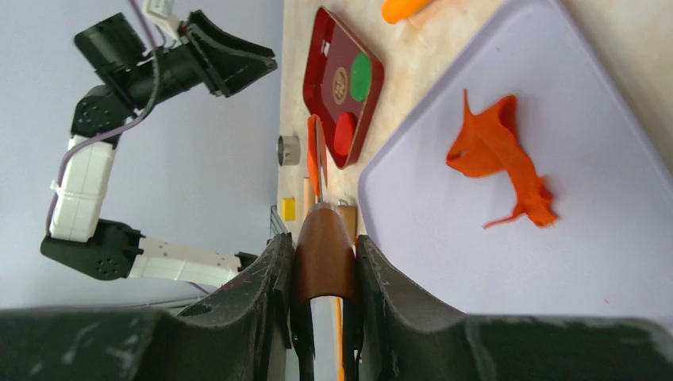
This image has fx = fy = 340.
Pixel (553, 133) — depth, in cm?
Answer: 22.2
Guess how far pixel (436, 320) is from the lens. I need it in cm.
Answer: 6.5
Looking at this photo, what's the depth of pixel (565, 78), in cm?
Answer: 21.3
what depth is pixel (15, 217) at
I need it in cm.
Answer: 80.1
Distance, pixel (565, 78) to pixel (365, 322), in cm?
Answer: 21.0
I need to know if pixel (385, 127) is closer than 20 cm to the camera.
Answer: Nope.
